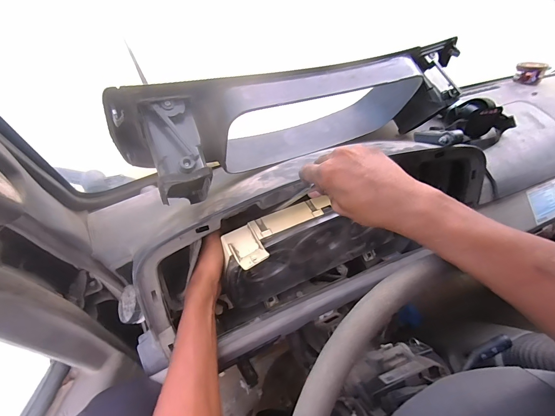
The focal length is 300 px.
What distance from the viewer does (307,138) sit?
0.552 meters

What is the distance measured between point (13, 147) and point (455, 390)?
22.06 inches

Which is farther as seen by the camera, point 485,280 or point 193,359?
point 193,359

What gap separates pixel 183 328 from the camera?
38.7 centimetres

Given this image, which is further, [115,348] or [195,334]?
[115,348]

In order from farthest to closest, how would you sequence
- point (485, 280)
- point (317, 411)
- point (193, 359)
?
point (193, 359) > point (485, 280) > point (317, 411)

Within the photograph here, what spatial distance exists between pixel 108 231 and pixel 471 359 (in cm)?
56.6

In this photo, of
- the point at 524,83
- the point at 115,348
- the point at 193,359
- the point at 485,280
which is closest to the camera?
the point at 485,280

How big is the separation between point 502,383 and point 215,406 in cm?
34.6

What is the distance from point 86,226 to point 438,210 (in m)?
0.486

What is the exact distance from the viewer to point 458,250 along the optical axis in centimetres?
28.1

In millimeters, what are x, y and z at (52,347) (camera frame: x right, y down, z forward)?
(-307, 191, 414)

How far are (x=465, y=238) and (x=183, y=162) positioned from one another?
0.292m

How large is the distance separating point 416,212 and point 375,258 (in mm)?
382

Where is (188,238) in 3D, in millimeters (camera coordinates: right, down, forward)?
(-112, 39, 384)

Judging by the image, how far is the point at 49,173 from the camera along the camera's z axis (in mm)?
392

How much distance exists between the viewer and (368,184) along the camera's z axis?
0.310m

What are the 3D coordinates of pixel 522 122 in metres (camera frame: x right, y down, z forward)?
(0.546, -0.191, 0.673)

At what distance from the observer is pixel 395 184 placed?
1.009 ft

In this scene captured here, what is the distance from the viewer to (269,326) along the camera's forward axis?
0.452 m

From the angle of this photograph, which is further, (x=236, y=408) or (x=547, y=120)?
(x=236, y=408)

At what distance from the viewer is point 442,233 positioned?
28.5 cm

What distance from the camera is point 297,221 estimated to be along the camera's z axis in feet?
1.515
